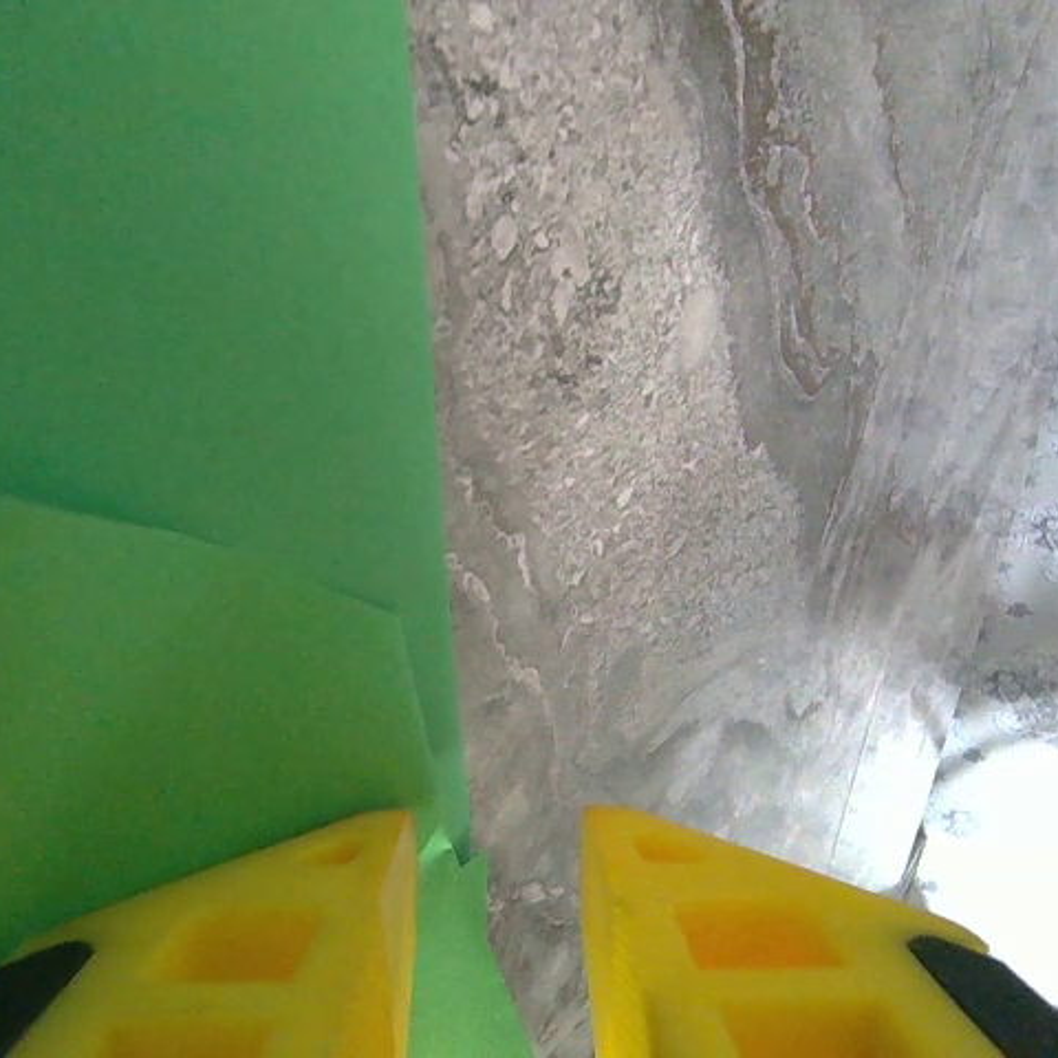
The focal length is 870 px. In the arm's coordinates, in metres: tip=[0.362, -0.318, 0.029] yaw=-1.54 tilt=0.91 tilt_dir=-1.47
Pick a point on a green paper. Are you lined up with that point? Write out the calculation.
Green paper: at (36, 715)
Where the gripper would land, going straight down: (417, 813)
Gap right in the image ≈ -0.038 m
Gap up in the image ≈ 0.033 m
Image right, in the arm's axes = (cos(yaw), sin(yaw)) = (cos(-1.54), sin(-1.54)) = (0.031, -1.000)
Image up, in the arm's axes = (-sin(yaw), cos(yaw)) = (1.000, 0.031)
Move = gap right × image right + gap up × image up = -0.038 × (0.031, -1.000) + 0.033 × (1.000, 0.031) = (0.032, 0.039) m
Target = tip + move = (0.362, -0.318) + (0.032, 0.039) = (0.394, -0.279) m
Distance to move = √(0.032² + 0.039²) = 0.050 m
Lined up (within 0.02 m)? 0.050 ≥ 0.02, so no
